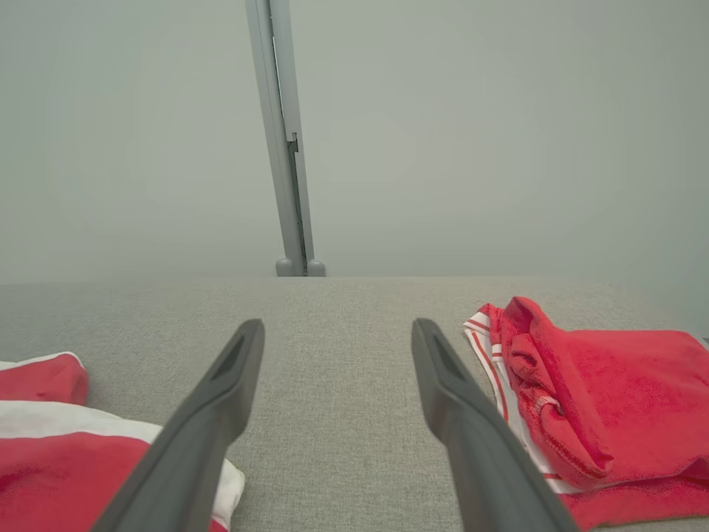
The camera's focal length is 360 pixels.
closest to lens, the point at (x=111, y=341) or the point at (x=257, y=240):
point at (x=111, y=341)
the point at (x=430, y=380) observed depth (cm):
9
farther item, the point at (x=75, y=227) vs the point at (x=44, y=22):
point at (x=75, y=227)
distance between the point at (x=111, y=341) and the point at (x=75, y=227) (cm):
64
